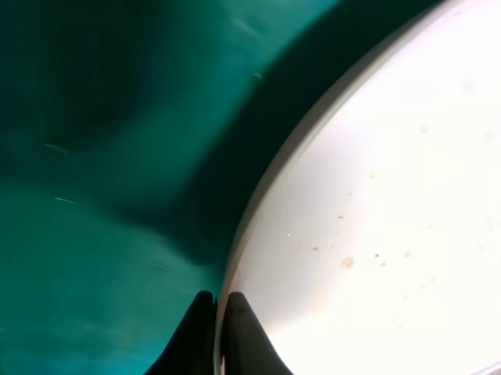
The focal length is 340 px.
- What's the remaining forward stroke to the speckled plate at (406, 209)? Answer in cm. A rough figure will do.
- 1 centimetre.
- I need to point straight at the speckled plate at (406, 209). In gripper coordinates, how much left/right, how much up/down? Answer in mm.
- Move 53 millimetres right and 26 millimetres up.
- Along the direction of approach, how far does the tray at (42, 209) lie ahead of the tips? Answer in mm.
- 7 millimetres.
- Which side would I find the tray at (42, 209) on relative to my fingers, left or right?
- Left.
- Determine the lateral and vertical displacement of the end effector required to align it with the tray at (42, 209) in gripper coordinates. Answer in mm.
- Go 46 millimetres left and 28 millimetres up.
